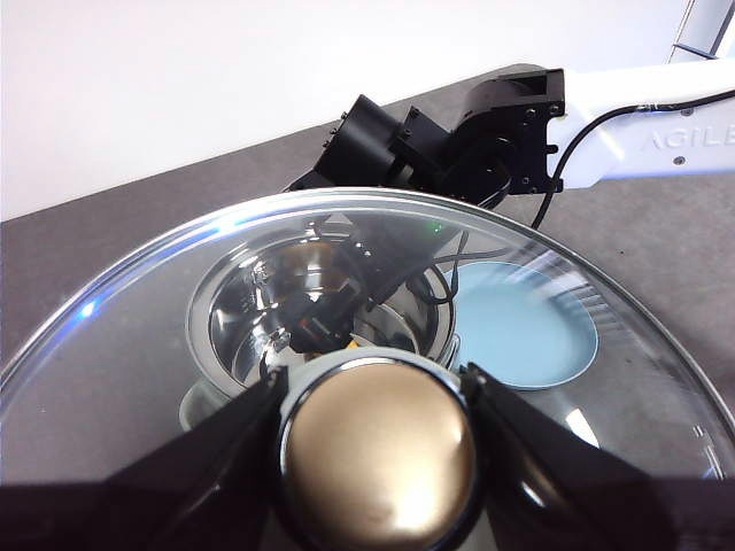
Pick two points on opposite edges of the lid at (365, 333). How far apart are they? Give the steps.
Real size ≈ 20.1 cm
Edges: (34, 336), (667, 331)
Size in the image = sqrt((667 - 34)^2 + (336 - 331)^2) = 633 px
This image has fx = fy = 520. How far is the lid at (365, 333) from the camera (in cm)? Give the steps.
Distance from the camera = focal length * real size / size in the image = 520 * 20.1 / 633 = 16.5 cm
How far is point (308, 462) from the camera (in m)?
0.099
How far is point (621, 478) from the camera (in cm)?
7.8
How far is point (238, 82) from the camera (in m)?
0.835
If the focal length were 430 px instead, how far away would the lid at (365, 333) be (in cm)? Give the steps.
Distance from the camera = focal length * real size / size in the image = 430 * 20.1 / 633 = 13.7 cm
